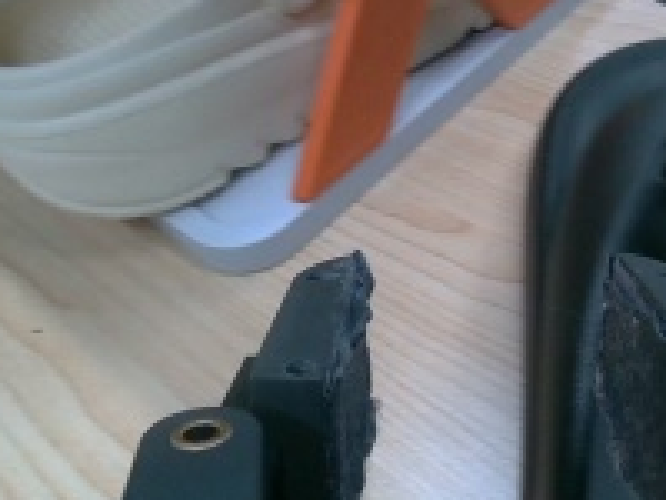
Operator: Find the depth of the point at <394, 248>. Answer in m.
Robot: The point at <394, 248> sits 0.227 m from the camera.
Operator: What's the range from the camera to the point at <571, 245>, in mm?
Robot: Relative to the camera, the point at <571, 245> sits at a depth of 199 mm.
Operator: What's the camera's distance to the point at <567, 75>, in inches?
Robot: Measured from the camera, the point at <567, 75> is 10.3 in away.
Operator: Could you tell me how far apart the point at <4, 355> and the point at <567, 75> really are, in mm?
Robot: The 3D distance between the point at <4, 355> and the point at <567, 75> comes to 212 mm.
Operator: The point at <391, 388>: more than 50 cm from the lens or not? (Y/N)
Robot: N
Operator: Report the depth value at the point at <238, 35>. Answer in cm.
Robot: Measured from the camera, the point at <238, 35> is 21.8 cm away.
